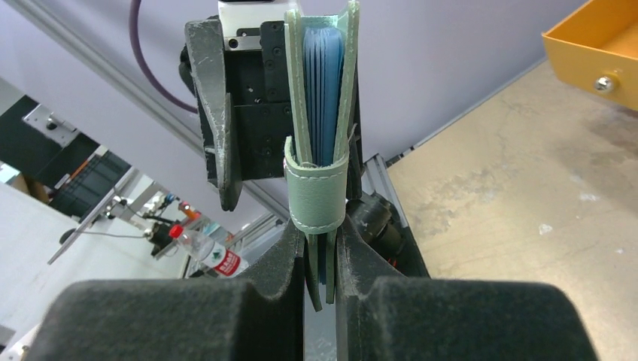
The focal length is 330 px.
| larger camera distance pixel <398, 168> or pixel <57, 205> | pixel <57, 205> |
| viewer distance to pixel <144, 49> | 665 millimetres |
| camera-to-pixel <132, 247> distance | 2907 millimetres |
| sensor-to-pixel <428, 272> distance | 539 millimetres |
| Distance (pixel <428, 272>, pixel <132, 247>) | 3066 millimetres |
